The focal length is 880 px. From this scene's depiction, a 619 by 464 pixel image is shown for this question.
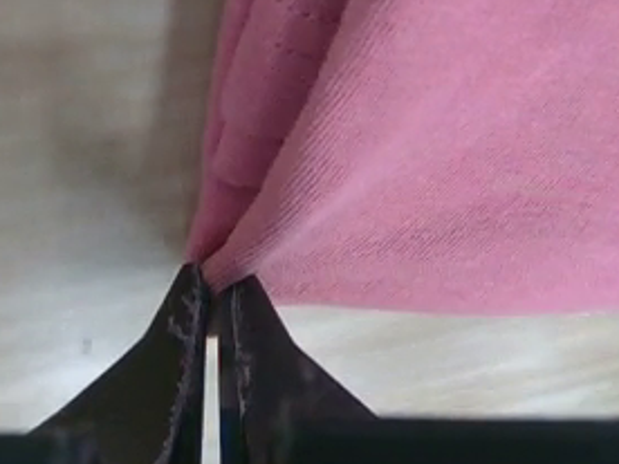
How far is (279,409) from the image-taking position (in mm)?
88

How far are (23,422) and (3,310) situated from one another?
0.094ft

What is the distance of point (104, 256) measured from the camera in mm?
149

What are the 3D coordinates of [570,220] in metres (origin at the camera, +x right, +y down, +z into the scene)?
(0.049, -0.002, 0.172)

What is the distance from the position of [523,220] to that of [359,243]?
0.108ft

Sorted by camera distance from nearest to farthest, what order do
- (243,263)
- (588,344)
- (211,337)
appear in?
(211,337)
(243,263)
(588,344)

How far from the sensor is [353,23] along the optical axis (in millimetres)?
131

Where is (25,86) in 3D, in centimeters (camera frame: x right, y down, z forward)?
(-4.2, -2.2, 12.6)

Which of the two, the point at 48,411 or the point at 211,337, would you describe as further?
the point at 48,411

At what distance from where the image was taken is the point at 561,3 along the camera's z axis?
0.471 feet

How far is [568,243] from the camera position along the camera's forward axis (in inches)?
6.93

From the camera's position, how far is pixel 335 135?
0.454 ft

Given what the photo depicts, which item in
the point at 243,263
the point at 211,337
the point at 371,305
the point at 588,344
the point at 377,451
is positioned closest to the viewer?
the point at 377,451

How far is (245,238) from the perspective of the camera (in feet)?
0.47

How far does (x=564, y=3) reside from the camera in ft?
0.47

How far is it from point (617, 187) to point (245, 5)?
0.272 feet

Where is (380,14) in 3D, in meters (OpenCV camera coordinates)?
(0.010, -0.032, 0.131)

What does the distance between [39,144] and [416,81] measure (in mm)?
60

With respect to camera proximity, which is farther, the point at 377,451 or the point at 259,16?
the point at 259,16

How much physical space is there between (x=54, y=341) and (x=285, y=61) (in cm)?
6.7

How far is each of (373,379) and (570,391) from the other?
2.24 inches

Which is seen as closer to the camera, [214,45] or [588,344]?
[214,45]

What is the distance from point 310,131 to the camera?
0.14m
